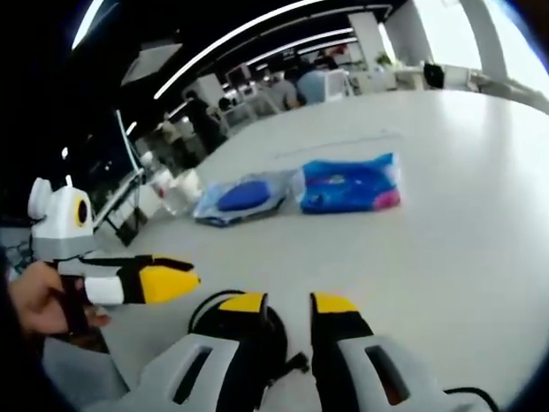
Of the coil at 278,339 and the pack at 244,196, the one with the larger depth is the pack.
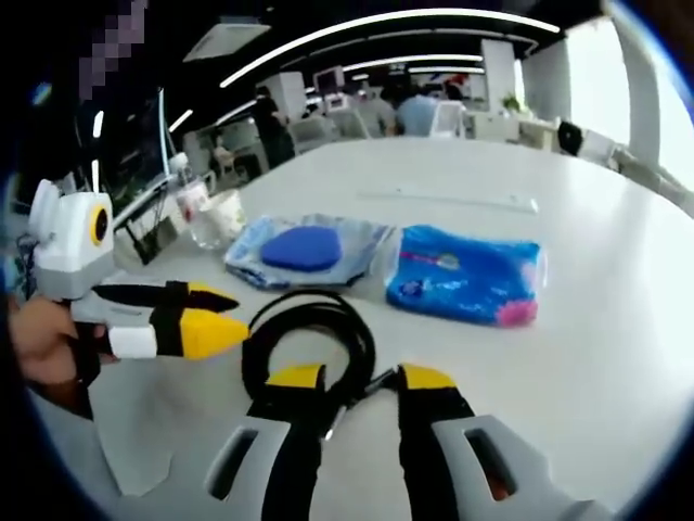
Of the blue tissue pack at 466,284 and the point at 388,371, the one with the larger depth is the blue tissue pack at 466,284.
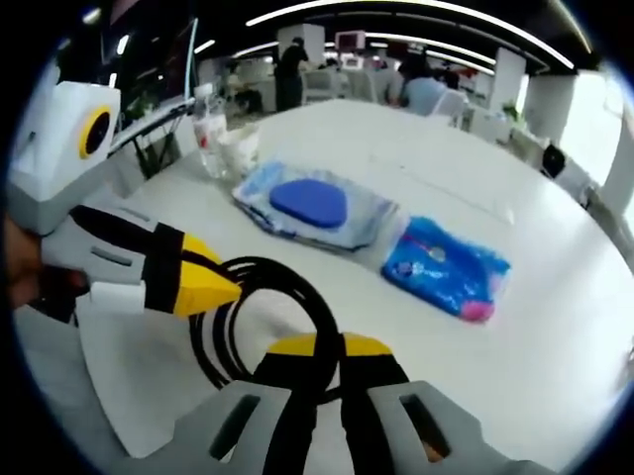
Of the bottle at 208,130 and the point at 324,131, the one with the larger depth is the point at 324,131.
